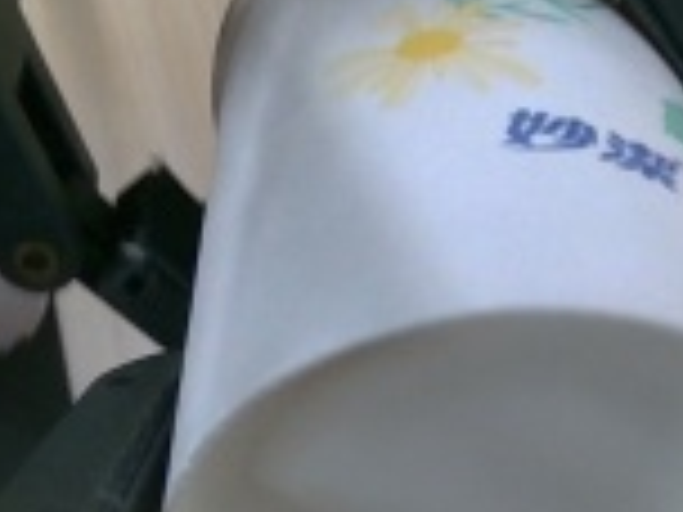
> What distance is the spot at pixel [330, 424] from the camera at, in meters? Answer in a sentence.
From the viewpoint of this photo, the spot at pixel [330, 424] is 0.060m away.
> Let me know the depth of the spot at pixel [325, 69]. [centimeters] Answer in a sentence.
The spot at pixel [325, 69] lies at roughly 8.1cm from the camera.
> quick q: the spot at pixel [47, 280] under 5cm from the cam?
no
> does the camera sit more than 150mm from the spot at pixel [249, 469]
no
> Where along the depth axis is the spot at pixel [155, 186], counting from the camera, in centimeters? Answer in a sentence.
The range from the camera to the spot at pixel [155, 186] is 12.7cm.
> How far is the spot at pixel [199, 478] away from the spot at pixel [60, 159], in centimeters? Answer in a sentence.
distance from the spot at pixel [199, 478] to the spot at pixel [60, 159] is roughly 6.3cm
